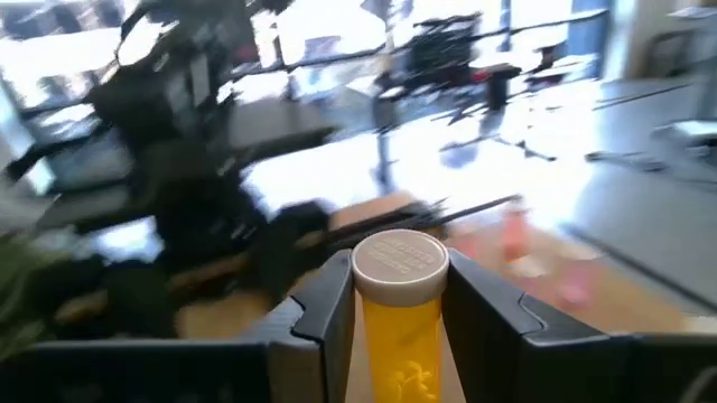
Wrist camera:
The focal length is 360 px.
Taking the spot at 346,160 as the reference, the spot at 658,37 is farther away by 92 cm.
Measured point to point, the spot at 506,39 and the spot at 346,160 are 240 cm apart.
The spot at 574,193 appears at a camera distance of 247 cm.
Between the spot at 506,39 and the spot at 354,272, the lens is nearest to the spot at 354,272.
